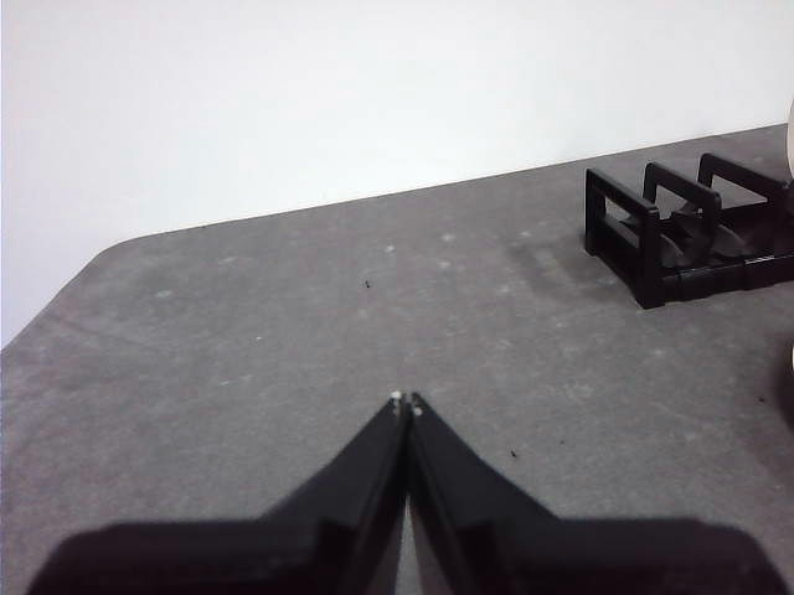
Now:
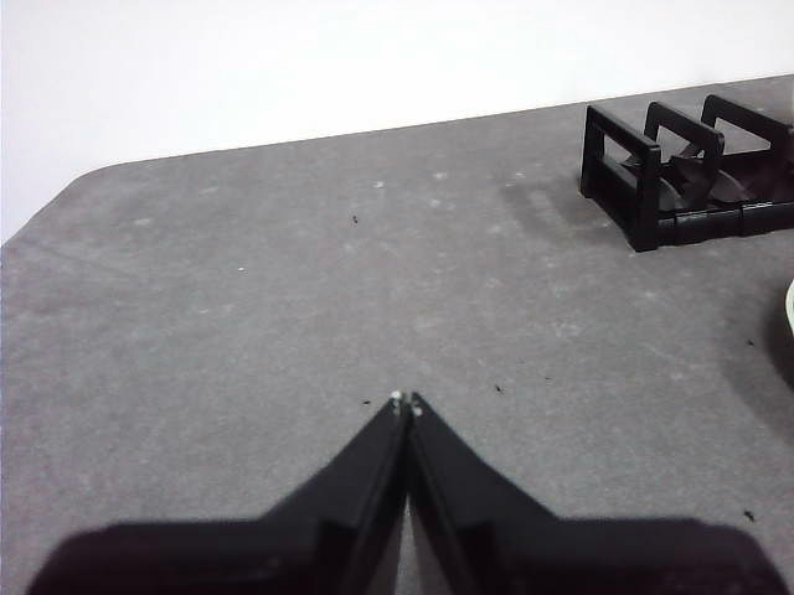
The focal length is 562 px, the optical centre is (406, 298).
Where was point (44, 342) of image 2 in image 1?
[70, 419]
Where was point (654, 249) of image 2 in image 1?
[661, 306]
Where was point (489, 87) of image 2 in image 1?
[492, 149]
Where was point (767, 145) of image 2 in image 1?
[764, 199]
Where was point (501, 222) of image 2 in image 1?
[510, 282]
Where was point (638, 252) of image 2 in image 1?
[645, 309]
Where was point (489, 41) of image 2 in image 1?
[490, 107]
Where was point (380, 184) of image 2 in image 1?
[390, 248]
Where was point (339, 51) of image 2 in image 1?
[347, 124]
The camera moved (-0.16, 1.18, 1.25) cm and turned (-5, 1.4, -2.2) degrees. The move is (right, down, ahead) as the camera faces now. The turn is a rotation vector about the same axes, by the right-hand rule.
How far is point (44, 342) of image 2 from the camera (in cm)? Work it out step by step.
Match in image 1: (70, 419)
Lens distortion: small
Corrected for the turn = (70, 419) rotated by (5, -1.4, 2.2) degrees = (52, 357)
Shift in y = 357 - 342 = 15 px
Pixels from centre = 357 - 298 = 59 px
Depth = (focal length * move down - pixels from centre * move ahead) / shift = (562 * 1.18 - 59 * 1.25) / 15 = (663.16 - 73.75) / 15 = 589.41 / 15 = 39.3 cm
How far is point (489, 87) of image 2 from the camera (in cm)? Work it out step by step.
Match in image 1: (492, 149)
Lens distortion: small
Corrected for the turn = (492, 149) rotated by (5, -1.4, 2.2) degrees = (487, 99)
Shift in y = 99 - 87 = 12 px
Pixels from centre = 99 - 298 = -199 px
Depth = (focal length * move down - pixels from centre * move ahead) / shift = (562 * 1.18 - (-199) * 1.25) / 12 = (663.16 - (-248.75)) / 12 = 911.91 / 12 = 76.0 cm
